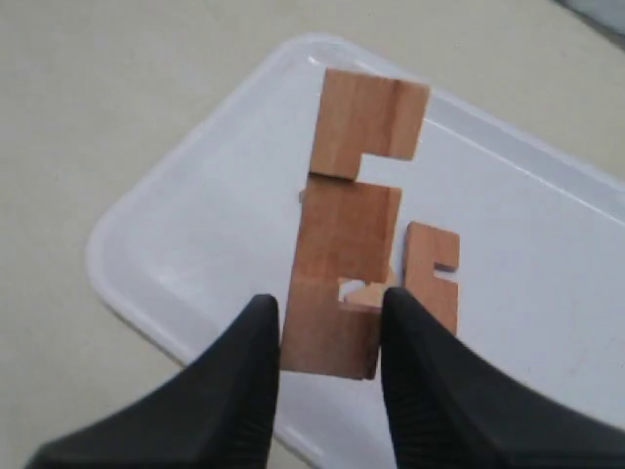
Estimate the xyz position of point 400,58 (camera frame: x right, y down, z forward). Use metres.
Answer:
(0.057, -0.101, 0.310)

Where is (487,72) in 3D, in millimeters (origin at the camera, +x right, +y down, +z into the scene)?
(113, -91, 311)

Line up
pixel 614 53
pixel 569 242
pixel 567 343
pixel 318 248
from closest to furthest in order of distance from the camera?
pixel 318 248
pixel 567 343
pixel 569 242
pixel 614 53

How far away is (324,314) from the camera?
0.121 meters

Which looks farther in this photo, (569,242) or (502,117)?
(502,117)

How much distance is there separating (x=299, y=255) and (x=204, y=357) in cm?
4.1

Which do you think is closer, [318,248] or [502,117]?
[318,248]

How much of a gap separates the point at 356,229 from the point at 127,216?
0.151 m

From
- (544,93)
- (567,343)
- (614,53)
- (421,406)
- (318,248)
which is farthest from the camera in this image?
(614,53)

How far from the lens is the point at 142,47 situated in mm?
294

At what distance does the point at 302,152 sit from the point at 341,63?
0.073 meters

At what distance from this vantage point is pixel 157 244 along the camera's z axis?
0.230 m

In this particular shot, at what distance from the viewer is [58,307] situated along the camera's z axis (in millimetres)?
213

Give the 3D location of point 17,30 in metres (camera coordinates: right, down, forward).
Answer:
(-0.176, -0.111, 0.291)

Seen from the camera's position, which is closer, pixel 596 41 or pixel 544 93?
pixel 544 93

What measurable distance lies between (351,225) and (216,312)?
118 mm

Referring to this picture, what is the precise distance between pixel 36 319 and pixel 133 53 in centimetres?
16.4

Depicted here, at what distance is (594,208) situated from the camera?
0.859ft

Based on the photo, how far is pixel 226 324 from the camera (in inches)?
8.42

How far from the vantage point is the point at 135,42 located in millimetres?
295

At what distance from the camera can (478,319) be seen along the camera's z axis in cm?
22.5

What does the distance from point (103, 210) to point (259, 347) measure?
17.8cm

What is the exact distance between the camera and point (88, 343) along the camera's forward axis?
0.678ft
